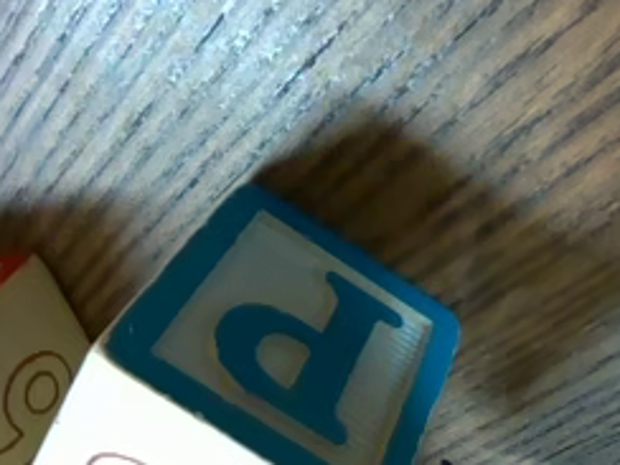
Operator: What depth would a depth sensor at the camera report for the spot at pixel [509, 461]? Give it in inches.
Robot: Around 4.1 in.
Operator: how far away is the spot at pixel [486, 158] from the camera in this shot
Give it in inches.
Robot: Around 3.1 in.
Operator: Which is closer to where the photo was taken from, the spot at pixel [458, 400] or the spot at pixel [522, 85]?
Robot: The spot at pixel [522, 85].
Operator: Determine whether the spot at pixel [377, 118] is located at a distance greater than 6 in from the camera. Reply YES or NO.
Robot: NO.
